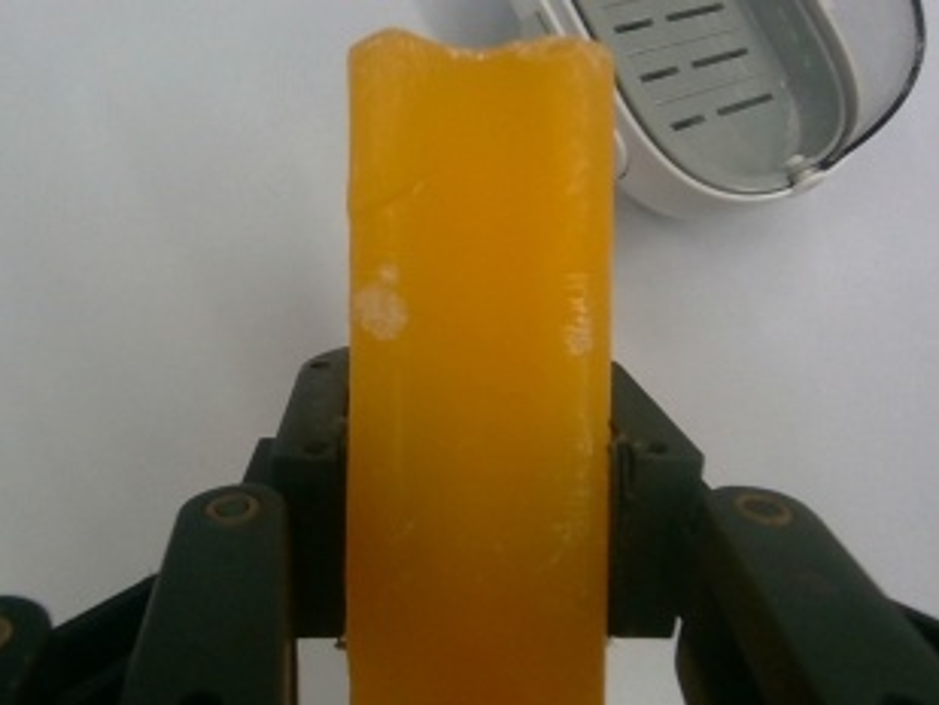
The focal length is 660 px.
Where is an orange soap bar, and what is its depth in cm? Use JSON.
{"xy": [478, 189], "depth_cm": 7.5}
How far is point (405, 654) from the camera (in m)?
0.077
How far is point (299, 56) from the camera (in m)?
0.224
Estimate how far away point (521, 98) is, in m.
0.074
